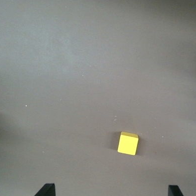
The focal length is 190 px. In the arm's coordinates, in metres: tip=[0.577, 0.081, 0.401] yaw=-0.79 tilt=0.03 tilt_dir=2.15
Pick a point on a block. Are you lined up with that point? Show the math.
Block: pixel (128, 143)
Going straight down, the gripper lands at: (125, 125)
Error right in the image ≈ 0.009 m
Error up in the image ≈ -0.045 m
Image right, in the arm's axes = (cos(yaw), sin(yaw)) = (cos(-0.79), sin(-0.79)) = (0.704, -0.710)
Image up, in the arm's axes = (-sin(yaw), cos(yaw)) = (0.710, 0.704)
Move = error right × image right + error up × image up = 0.009 × (0.704, -0.710) + (-0.045) × (0.710, 0.704) = (-0.026, -0.038) m
Target = tip + move = (0.577, 0.081) + (-0.026, -0.038) = (0.551, 0.043) m
Length of the move = √((-0.026)² + (-0.038)²) = 0.046 m
Lined up (within 0.02 m)? 0.046 ≥ 0.02, so no
